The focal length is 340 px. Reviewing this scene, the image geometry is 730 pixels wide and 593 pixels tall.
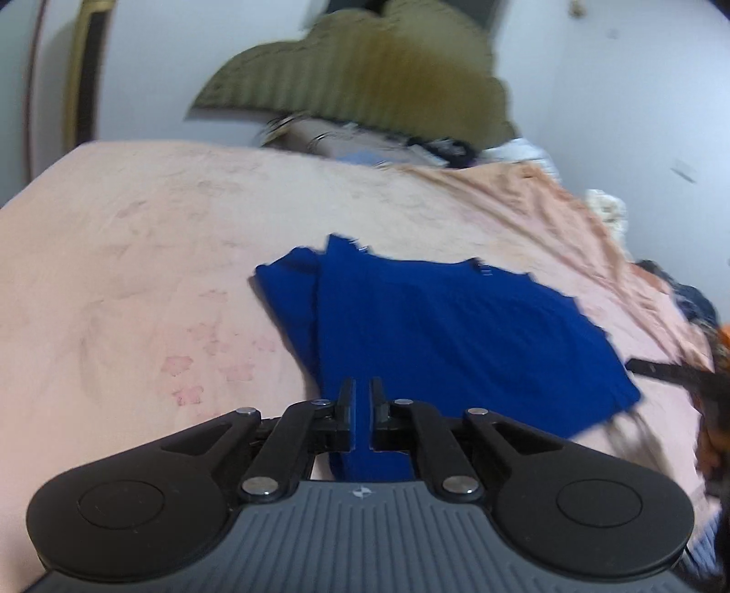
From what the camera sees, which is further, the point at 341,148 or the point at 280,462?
the point at 341,148

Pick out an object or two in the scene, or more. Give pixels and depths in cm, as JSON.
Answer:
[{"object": "blue garment", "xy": [456, 329], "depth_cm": 30.8}]

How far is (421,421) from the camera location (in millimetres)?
87

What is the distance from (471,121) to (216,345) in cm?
202.5

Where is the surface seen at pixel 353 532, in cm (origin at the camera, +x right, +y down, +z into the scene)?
(-0.1, 3.9, 4.8)

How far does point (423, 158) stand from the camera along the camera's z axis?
48.25 inches

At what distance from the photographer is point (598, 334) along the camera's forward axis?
39.5 centimetres

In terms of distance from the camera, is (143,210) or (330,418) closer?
(330,418)

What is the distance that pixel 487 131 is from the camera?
1848mm

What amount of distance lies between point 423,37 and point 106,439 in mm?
1809

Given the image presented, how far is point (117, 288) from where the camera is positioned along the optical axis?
0.774 feet

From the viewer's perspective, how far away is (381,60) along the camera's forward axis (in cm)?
127.1

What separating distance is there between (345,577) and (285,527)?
1.5 centimetres

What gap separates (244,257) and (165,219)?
118mm

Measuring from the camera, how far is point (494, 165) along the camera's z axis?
0.91 m

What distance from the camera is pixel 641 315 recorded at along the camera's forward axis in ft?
1.82

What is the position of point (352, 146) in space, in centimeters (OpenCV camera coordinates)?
(-2.8, -51.5, 104.3)

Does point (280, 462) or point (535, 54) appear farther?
point (535, 54)
